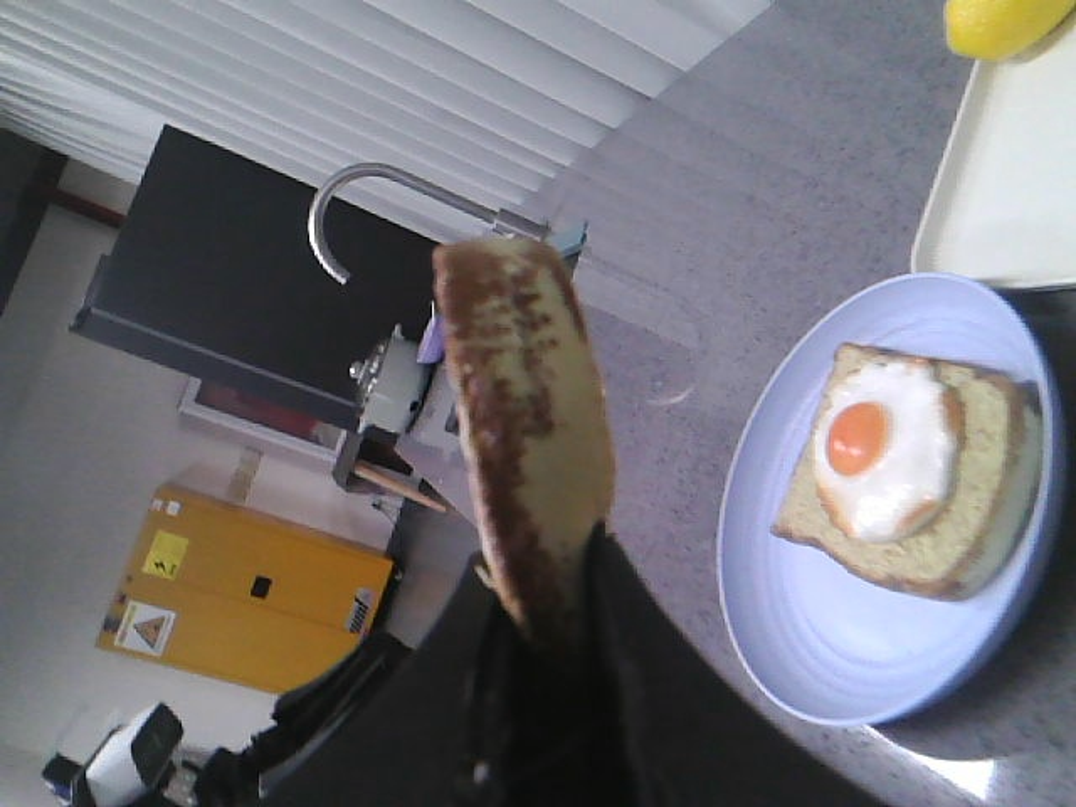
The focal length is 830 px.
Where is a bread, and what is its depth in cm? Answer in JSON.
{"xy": [522, 365], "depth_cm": 10.3}
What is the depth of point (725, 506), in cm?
51.2
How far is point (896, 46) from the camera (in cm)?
58.2
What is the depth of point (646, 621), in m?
0.09
